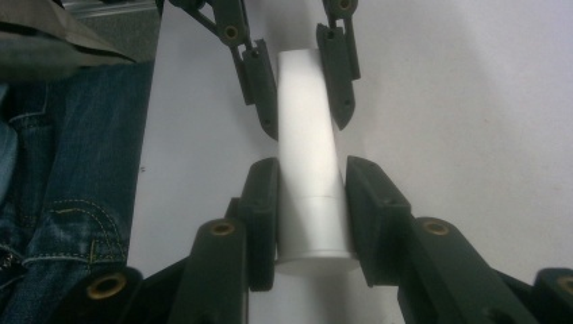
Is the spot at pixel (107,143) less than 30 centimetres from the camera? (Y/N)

Y

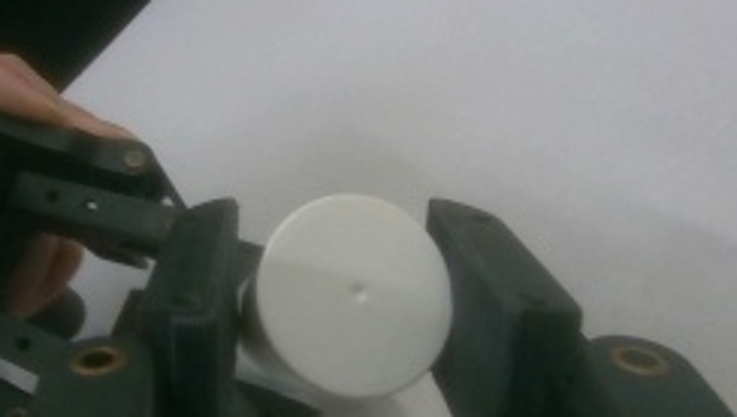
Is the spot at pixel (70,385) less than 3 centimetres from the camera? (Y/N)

N

